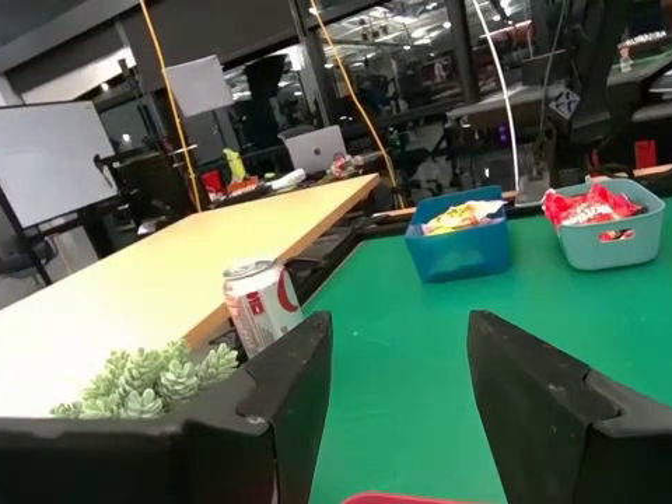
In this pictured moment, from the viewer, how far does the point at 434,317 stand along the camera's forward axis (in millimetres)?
495

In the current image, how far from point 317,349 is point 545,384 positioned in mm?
39

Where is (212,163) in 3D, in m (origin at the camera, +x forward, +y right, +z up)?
(2.753, -0.744, 0.535)

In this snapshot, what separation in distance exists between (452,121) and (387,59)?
2026mm

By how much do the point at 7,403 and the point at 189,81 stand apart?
2.375 metres

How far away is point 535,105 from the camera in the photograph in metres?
0.993

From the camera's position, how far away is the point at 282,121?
2.957 m

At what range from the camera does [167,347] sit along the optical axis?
0.271m

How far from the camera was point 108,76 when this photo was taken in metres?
2.905

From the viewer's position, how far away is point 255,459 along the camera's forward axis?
5.0 cm

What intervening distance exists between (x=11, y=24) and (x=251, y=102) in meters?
1.597

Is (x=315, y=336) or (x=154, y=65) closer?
(x=315, y=336)

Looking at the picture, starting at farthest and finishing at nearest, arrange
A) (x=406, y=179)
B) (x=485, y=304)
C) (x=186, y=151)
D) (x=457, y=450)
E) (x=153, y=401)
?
(x=406, y=179), (x=186, y=151), (x=485, y=304), (x=457, y=450), (x=153, y=401)

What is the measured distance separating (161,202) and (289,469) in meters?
2.395

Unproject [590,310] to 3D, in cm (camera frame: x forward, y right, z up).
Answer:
(42.1, 24.1, -5.5)

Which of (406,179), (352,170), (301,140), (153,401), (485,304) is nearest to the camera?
(153,401)

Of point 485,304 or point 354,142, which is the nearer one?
point 485,304

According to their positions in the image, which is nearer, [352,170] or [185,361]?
[185,361]

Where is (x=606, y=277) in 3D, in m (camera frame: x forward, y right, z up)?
(0.465, 0.285, -0.027)

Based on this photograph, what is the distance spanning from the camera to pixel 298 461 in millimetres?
69

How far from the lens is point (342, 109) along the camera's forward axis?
2.842 m

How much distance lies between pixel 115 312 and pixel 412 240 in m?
0.525

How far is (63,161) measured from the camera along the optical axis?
2.074 meters
